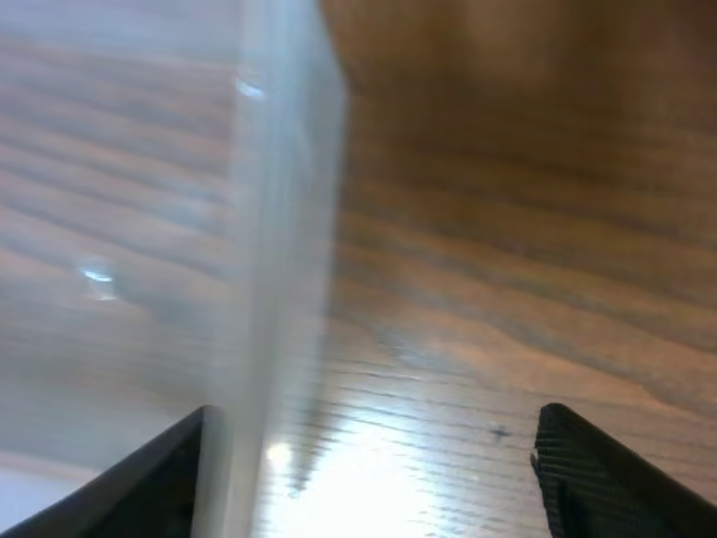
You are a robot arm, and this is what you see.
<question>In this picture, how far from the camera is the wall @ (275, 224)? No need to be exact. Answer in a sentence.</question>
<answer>The depth at the wall @ (275, 224) is 16 centimetres.</answer>
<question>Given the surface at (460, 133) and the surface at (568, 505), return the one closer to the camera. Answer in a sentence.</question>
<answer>The nearer to the camera, of the surface at (460, 133) and the surface at (568, 505), is the surface at (568, 505).</answer>
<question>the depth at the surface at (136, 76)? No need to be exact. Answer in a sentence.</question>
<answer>Along the camera's viewing axis, the surface at (136, 76) is 17 centimetres out.</answer>
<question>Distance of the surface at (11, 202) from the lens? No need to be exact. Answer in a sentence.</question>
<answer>From the lens, the surface at (11, 202) is about 18 centimetres away.</answer>
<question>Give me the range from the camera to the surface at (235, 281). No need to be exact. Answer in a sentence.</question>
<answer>Seen from the camera, the surface at (235, 281) lies at a depth of 17 centimetres.</answer>
